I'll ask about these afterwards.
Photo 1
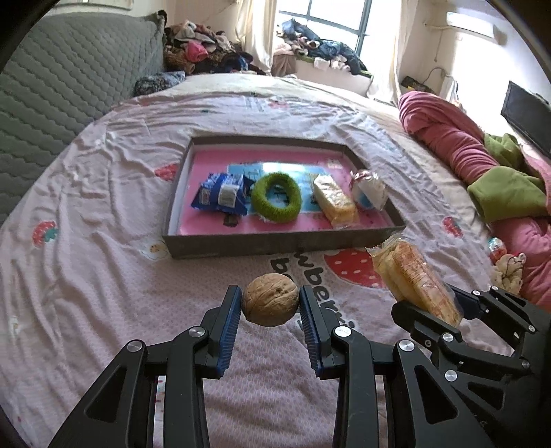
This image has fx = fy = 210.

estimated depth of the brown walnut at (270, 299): 110 mm
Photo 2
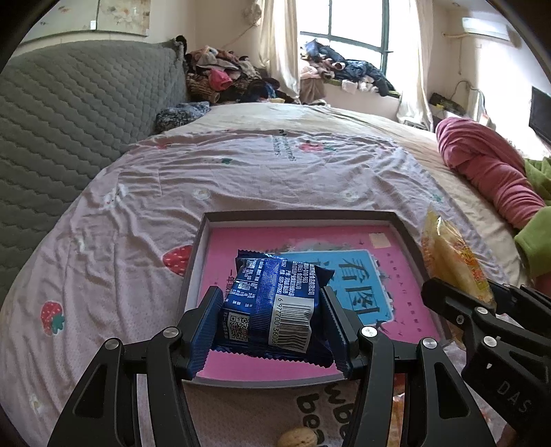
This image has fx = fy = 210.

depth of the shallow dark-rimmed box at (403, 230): 286 mm
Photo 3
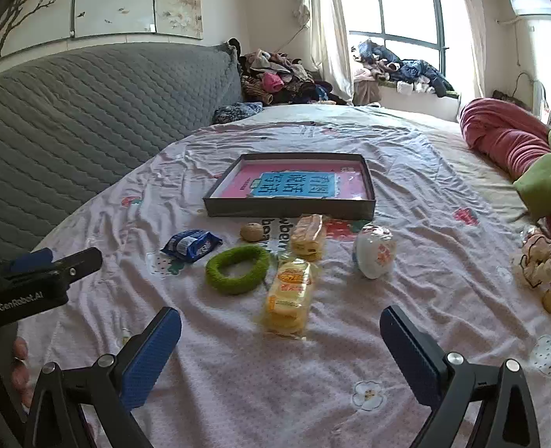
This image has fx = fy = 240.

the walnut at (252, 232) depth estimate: 352 mm
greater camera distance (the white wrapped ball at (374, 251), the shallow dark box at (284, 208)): the shallow dark box
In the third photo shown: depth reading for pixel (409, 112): 2279 mm
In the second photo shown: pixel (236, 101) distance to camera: 1340 mm
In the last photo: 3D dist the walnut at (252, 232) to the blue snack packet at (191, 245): 92 mm
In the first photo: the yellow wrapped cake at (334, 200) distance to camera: 260 mm
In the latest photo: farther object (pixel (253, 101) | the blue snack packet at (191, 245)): pixel (253, 101)
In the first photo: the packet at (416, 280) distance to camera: 113 mm
